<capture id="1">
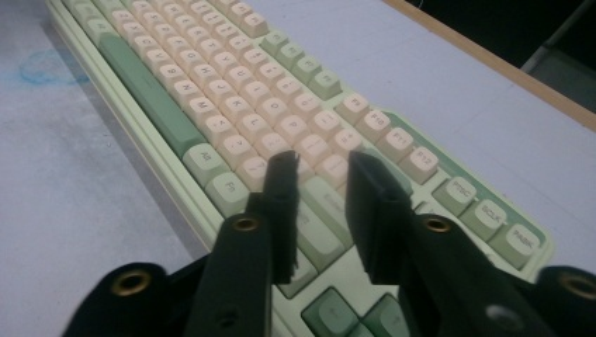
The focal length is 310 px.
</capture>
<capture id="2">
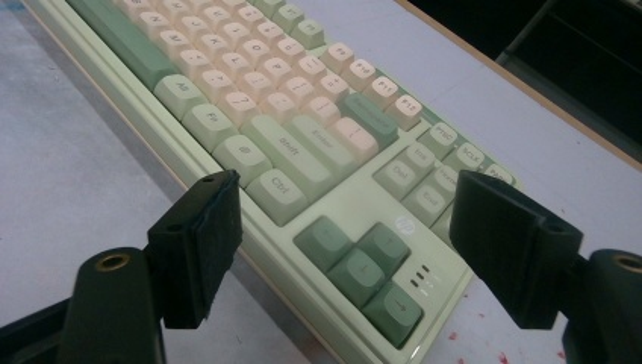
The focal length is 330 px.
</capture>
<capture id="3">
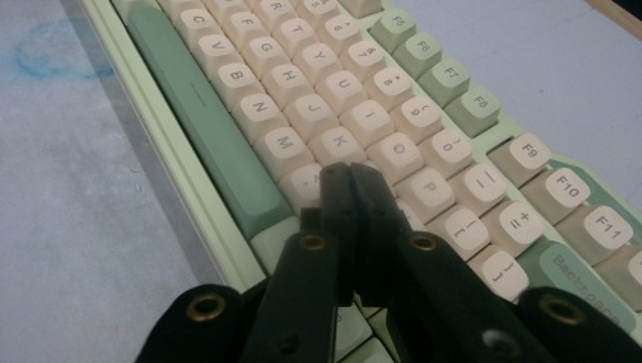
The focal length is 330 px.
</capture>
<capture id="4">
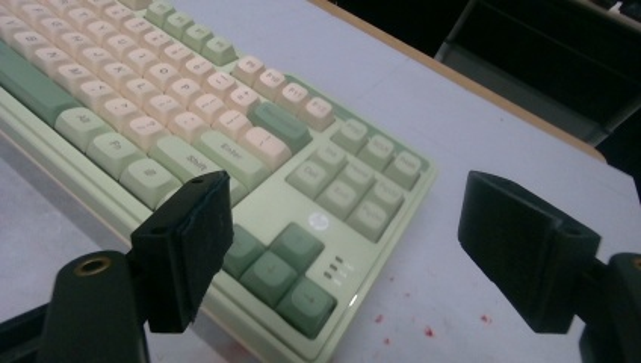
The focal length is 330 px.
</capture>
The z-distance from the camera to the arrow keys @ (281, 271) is 14 centimeters.
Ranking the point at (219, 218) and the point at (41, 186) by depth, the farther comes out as the point at (41, 186).
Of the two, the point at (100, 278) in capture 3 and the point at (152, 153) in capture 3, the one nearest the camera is the point at (100, 278) in capture 3.
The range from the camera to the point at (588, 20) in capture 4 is 127 centimeters.
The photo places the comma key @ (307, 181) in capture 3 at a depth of 12 centimeters.
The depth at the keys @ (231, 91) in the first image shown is 20 centimeters.
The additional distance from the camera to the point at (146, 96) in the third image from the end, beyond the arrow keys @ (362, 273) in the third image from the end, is 3 centimeters.
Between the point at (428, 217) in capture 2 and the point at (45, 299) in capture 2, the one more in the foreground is the point at (45, 299) in capture 2.
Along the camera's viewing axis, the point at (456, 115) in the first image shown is 29 centimeters out.
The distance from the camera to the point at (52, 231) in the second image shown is 13 centimeters.
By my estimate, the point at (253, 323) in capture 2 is 13 centimeters from the camera.
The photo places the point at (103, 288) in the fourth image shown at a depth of 6 centimeters.
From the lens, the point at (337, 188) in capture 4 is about 17 centimeters away.
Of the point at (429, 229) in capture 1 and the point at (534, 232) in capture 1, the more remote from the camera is the point at (534, 232) in capture 1.
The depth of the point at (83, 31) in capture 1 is 22 centimeters.
